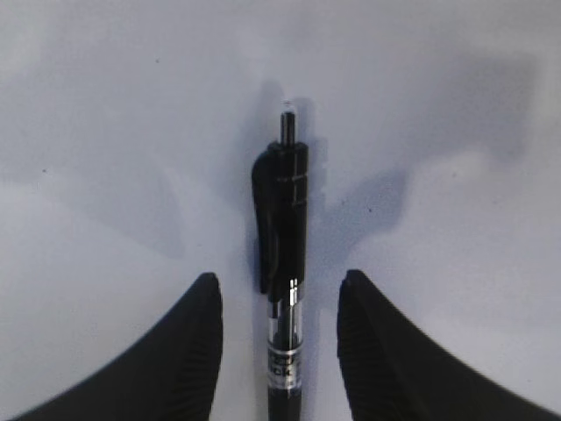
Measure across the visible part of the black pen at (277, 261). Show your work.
Real size ≈ 1.4 cm
Edge pixels: (259, 261), (305, 261)
Size in pixels = 305 − 259 = 46 px
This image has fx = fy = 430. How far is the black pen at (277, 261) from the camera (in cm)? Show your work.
Depth = focal length × real size / size in pixels = 430 × 1.4 / 46 = 13.1 cm
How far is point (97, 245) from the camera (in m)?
0.13
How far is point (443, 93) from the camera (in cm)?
12.1
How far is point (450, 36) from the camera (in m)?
0.12
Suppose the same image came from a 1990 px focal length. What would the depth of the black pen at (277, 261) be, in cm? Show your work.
Depth = focal length × real size / size in pixels = 1990 × 1.4 / 46 = 60.6 cm
